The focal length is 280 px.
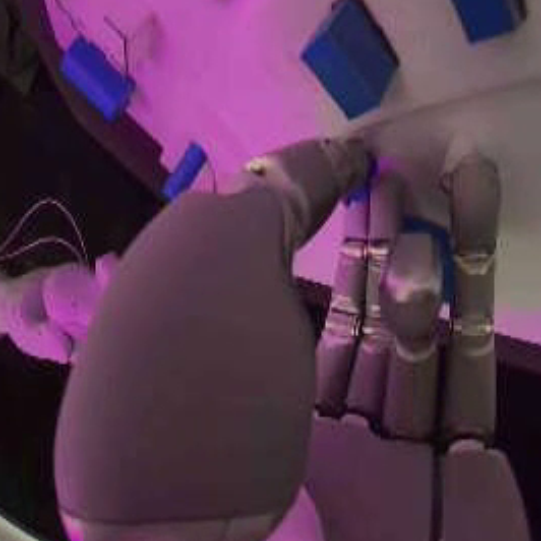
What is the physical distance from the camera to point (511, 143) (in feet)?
0.205

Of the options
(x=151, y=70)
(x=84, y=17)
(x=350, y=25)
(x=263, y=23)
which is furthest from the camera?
(x=151, y=70)

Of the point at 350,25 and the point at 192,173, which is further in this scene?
the point at 192,173

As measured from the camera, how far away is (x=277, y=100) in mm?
116

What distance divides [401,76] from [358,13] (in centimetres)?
2.0

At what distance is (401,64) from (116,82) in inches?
7.95

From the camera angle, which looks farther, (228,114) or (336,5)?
(228,114)

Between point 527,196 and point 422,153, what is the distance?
0.144ft

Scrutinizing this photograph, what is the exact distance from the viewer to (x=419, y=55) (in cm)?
5.8

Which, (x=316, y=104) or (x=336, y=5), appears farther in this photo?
(x=316, y=104)

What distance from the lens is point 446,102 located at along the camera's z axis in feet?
0.227

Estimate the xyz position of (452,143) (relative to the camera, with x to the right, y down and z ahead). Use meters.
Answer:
(0.063, -0.035, 0.077)

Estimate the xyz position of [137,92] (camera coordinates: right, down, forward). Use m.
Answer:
(-0.116, -0.120, 0.200)

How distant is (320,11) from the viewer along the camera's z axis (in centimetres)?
6.7

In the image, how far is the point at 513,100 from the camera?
52 millimetres

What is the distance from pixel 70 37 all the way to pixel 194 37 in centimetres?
17.7

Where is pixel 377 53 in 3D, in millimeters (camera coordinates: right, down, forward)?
(28, -47, 61)

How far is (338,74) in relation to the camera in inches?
2.40

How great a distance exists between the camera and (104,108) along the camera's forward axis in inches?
7.07

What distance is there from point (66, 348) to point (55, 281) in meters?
0.071

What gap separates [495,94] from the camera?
0.055m

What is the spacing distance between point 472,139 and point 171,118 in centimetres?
20.3

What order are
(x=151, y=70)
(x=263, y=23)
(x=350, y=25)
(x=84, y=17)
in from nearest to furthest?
(x=350, y=25)
(x=263, y=23)
(x=84, y=17)
(x=151, y=70)
